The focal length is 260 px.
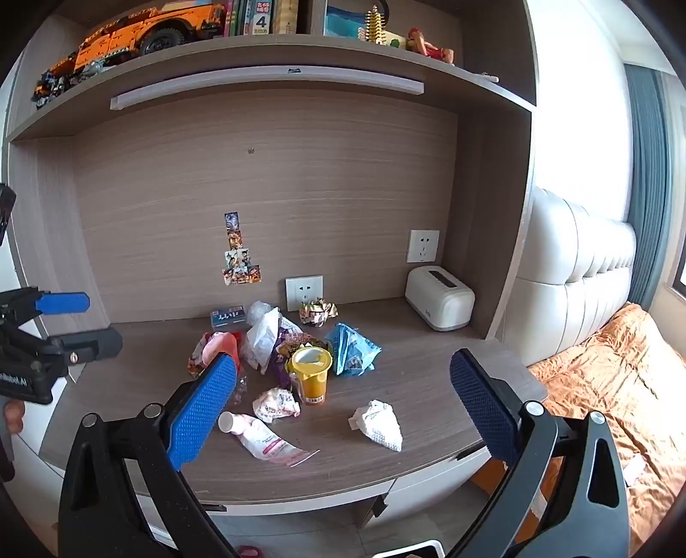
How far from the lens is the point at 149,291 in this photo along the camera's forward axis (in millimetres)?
499

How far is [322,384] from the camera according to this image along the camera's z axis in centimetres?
35.5

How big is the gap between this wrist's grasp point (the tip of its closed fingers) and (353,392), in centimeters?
31.2

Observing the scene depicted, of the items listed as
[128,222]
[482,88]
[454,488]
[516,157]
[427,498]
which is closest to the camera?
[482,88]

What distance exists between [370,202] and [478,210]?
0.244 metres

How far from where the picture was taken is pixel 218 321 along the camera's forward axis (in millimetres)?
513

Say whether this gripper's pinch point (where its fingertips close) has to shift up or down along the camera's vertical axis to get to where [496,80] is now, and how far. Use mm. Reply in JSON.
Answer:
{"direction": "up", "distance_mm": 349}

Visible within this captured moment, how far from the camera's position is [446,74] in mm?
264

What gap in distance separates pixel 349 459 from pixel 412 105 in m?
0.669

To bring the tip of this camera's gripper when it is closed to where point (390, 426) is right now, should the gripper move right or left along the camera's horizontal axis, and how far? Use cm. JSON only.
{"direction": "right", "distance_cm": 6.7}

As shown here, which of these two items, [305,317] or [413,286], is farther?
[413,286]

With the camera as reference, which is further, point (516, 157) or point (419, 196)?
point (419, 196)

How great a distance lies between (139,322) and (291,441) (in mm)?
505

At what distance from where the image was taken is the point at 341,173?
51.1 centimetres

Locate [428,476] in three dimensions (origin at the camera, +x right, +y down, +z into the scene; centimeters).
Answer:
(16.8, 37.4, 38.5)

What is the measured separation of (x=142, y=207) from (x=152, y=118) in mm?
188

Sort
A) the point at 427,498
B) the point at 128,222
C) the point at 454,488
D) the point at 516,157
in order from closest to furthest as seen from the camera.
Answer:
the point at 516,157 < the point at 128,222 < the point at 427,498 < the point at 454,488

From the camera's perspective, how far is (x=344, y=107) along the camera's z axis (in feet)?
1.465

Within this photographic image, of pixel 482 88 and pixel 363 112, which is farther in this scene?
pixel 363 112

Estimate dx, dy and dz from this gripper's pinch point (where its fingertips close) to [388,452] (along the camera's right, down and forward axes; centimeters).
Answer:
(6.3, 19.8, 17.5)

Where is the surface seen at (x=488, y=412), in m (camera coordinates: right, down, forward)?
(0.052, 0.046, 0.075)

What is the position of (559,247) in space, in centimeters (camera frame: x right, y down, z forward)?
(64.2, -10.3, 57.5)

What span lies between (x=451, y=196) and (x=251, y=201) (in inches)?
18.62

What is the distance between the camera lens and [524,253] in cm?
60.4

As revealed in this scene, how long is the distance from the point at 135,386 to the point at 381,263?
60.6 centimetres

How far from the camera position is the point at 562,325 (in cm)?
66.4

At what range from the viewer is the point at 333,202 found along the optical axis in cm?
53.5
